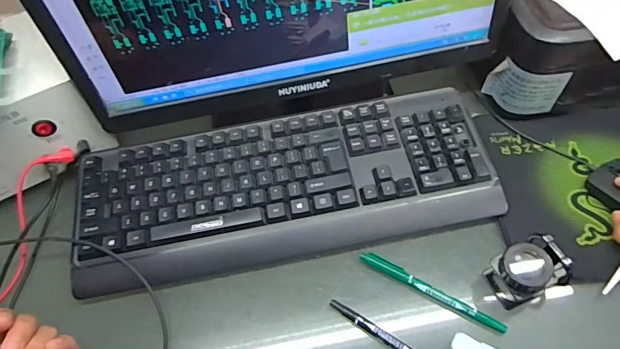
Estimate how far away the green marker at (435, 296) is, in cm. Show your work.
Edges: (361, 254), (506, 330)
Physical span across the line of sight ≈ 15.2 cm
Span in the image = √((506 - 361)² + (330 - 254)²) = 164 px
Focal length ≈ 410 px
Depth = focal length × physical span / span in the image = 410 × 15.2 / 164 = 38.0 cm
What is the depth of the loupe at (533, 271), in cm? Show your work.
Edges: (494, 295), (570, 258)
Physical span across the line of sight ≈ 7.4 cm
Span in the image = √((570 - 494)² + (295 - 258)²) = 85 px
Depth = focal length × physical span / span in the image = 410 × 7.4 / 85 = 35.7 cm
